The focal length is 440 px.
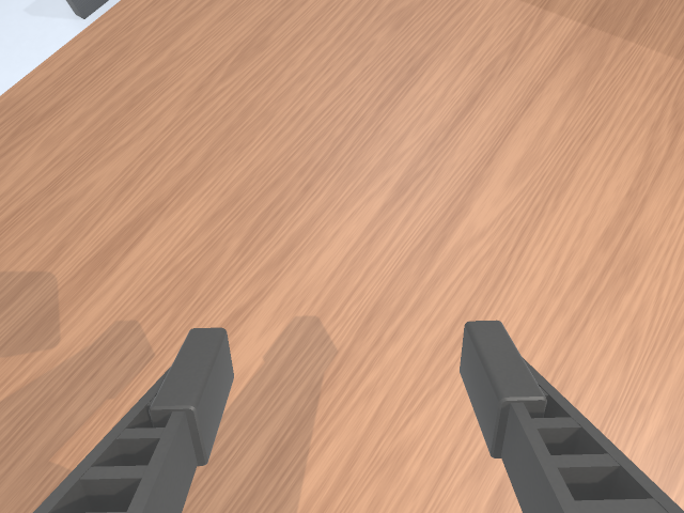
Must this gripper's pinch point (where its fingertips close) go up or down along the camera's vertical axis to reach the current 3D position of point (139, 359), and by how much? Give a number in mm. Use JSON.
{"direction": "down", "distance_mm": 23}

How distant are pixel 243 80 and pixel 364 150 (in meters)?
0.098

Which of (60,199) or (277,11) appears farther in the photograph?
(277,11)

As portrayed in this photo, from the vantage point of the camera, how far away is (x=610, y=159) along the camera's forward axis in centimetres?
24.5

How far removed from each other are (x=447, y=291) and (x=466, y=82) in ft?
0.454

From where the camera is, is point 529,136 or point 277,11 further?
point 277,11

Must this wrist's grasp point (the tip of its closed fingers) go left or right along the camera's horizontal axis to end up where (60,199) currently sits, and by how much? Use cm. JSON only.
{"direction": "left", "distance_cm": 16.6}

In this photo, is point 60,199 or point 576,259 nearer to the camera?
point 576,259

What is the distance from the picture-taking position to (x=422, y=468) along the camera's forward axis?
189 millimetres

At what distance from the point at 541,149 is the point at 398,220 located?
3.67 inches

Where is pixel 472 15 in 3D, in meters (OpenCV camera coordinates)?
(0.088, -0.162, 0.298)

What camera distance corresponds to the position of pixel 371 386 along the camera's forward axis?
0.204 metres

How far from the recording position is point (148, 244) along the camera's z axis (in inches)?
9.59

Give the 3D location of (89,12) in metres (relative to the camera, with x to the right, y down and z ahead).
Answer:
(-0.967, -0.934, 1.698)

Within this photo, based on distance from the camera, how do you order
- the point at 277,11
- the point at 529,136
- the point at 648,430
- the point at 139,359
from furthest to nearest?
the point at 277,11, the point at 529,136, the point at 139,359, the point at 648,430

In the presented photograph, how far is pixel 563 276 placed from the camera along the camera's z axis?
21.9 centimetres

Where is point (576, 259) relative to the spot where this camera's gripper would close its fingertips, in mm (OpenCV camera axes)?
(116, -26, 95)

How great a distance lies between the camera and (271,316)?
0.221 metres

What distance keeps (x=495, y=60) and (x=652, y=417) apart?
0.216m

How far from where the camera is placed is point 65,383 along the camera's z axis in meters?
0.215

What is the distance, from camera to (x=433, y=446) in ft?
0.631

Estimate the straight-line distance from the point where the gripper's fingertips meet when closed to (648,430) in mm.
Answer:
150

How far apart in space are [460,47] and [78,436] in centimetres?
30.6

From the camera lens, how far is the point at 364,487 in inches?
7.38

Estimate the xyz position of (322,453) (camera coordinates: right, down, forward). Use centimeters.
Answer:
(-0.9, 8.6, 19.4)

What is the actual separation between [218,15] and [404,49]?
5.38 inches

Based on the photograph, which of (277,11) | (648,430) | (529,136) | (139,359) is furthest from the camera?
(277,11)
